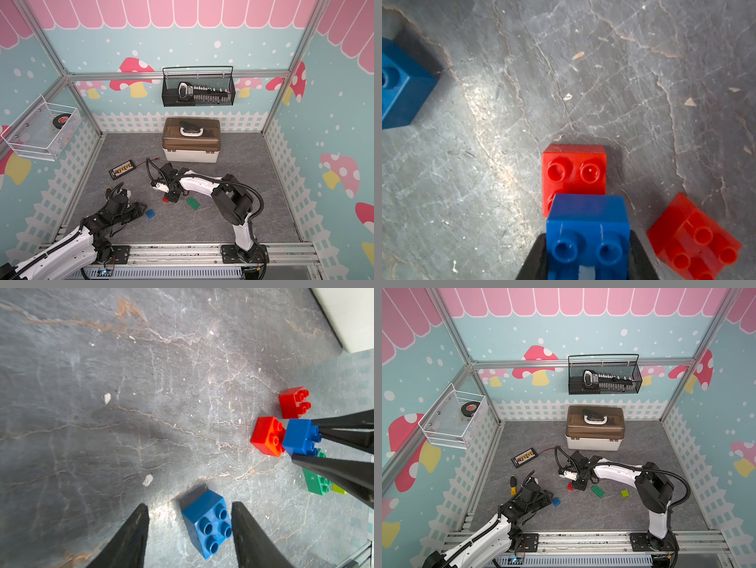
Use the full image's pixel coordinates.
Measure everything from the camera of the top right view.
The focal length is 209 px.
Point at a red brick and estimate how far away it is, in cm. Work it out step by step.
Pixel: (574, 171)
Edge pixels: (542, 181), (605, 181)
Span in pixels = 605 - 542 = 63 px
True span ≈ 3.1 cm
Distance = focal length · true span / span in pixels = 209 · 3.1 / 63 = 10.3 cm
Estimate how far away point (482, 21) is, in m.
0.111
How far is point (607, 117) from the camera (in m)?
0.117
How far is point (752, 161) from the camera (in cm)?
11.9
